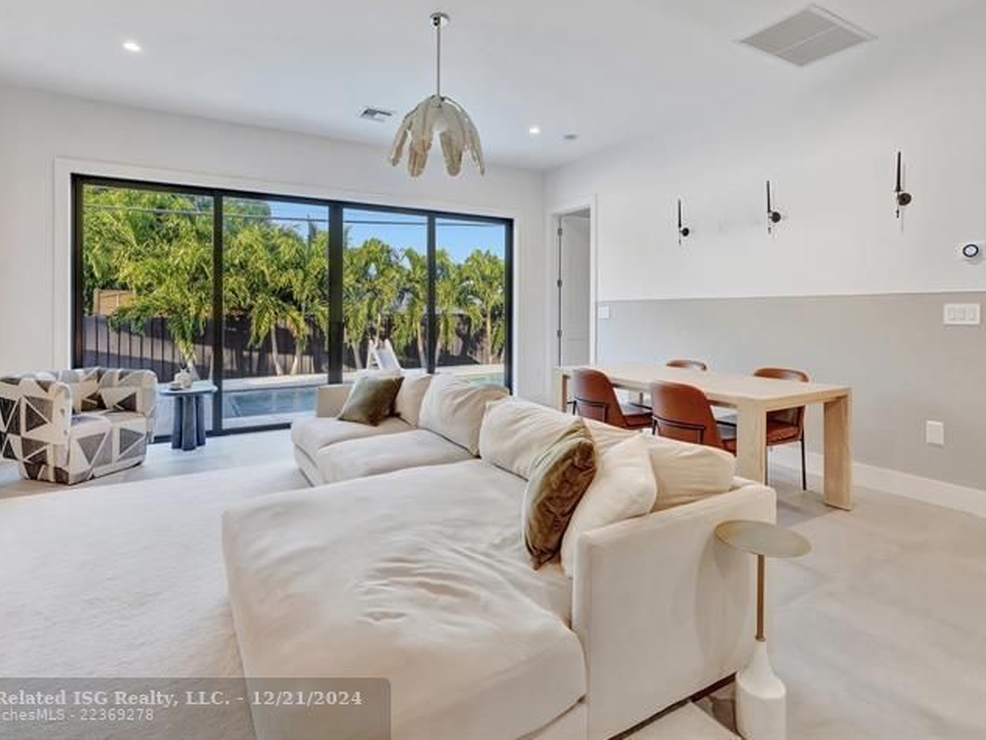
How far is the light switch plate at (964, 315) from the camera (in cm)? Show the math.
Edge pixels: (942, 314), (981, 314)
Real span ≈ 23.1 cm
Span in the image = 981 - 942 = 39 px
Focal length ≈ 540 px
Distance from the camera = focal length * real span / span in the image = 540 * 23.1 / 39 = 319.8 cm
